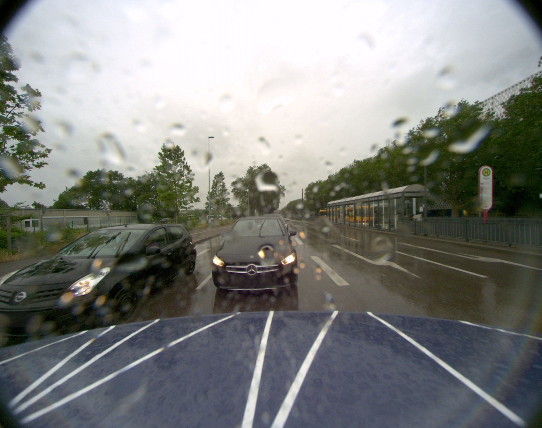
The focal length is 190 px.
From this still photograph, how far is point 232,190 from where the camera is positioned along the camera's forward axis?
65.2 m

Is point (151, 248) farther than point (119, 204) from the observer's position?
No

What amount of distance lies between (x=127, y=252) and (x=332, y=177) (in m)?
67.1

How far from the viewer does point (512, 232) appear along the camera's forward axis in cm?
664

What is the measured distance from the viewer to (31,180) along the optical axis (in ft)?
25.6

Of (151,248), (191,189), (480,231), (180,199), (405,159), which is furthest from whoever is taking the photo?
(405,159)

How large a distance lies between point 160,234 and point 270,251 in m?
2.54

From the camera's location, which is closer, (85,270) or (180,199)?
(85,270)

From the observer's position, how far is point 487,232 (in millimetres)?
7336

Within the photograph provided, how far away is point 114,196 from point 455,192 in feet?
266

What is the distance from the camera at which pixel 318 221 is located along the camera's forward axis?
1319 inches

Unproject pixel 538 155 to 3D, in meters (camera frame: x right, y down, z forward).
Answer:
(25.40, -5.78, 18.13)

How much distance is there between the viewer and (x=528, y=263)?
559 cm

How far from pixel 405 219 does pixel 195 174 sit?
60.6 feet

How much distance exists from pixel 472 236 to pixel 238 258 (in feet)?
32.8

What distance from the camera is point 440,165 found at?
32.9 meters

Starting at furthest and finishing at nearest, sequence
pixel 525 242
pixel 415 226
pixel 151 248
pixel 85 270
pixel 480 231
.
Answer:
pixel 415 226 → pixel 480 231 → pixel 525 242 → pixel 151 248 → pixel 85 270

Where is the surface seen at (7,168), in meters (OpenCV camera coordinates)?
(-8.77, -1.59, 6.32)

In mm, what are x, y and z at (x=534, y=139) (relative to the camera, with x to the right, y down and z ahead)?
(25398, -7361, 18383)

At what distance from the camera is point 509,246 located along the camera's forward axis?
671 centimetres

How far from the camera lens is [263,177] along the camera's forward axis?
59309 mm

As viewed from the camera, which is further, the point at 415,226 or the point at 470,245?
the point at 415,226

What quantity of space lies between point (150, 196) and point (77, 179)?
2021cm
